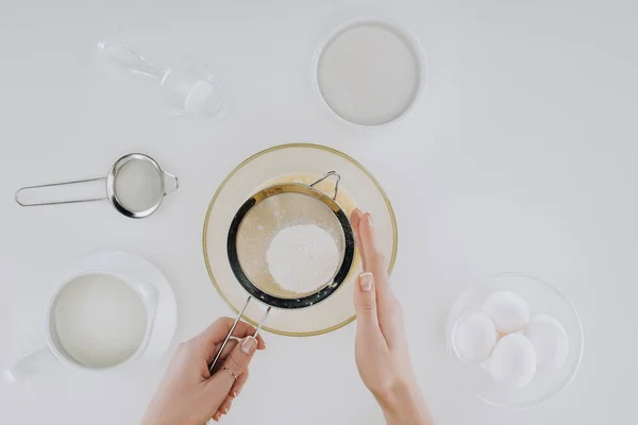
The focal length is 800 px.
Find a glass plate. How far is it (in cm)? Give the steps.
Pixel: (292, 171)
Edges: (265, 328), (324, 148)
Size in pixels = √((324 - 265)² + (328 - 148)²) = 189 px
Physical size ≈ 19.7 cm
Depth = focal length · physical size / size in pixels = 800 · 19.7 / 189 = 83.4 cm
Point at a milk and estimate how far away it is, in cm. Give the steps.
Pixel: (98, 321)
Edges: (56, 298), (140, 343)
Size in pixels = √((140 - 56)² + (343 - 298)²) = 95 px
Physical size ≈ 9.8 cm
Depth = focal length · physical size / size in pixels = 800 · 9.8 / 95 = 82.5 cm
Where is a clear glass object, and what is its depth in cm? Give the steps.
Pixel: (537, 307)
Edges: (507, 273), (526, 407)
Size in pixels = √((526 - 507)² + (407 - 273)²) = 135 px
Physical size ≈ 14.3 cm
Depth = focal length · physical size / size in pixels = 800 · 14.3 / 135 = 84.7 cm
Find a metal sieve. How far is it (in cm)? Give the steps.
Pixel: (263, 233)
Edges: (210, 369), (331, 171)
Size in pixels = √((331 - 210)² + (369 - 171)²) = 232 px
Physical size ≈ 23.2 cm
Depth = focal length · physical size / size in pixels = 800 · 23.2 / 232 = 80.0 cm
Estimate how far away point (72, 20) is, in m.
0.847
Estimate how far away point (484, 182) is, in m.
0.851
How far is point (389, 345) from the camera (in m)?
0.820
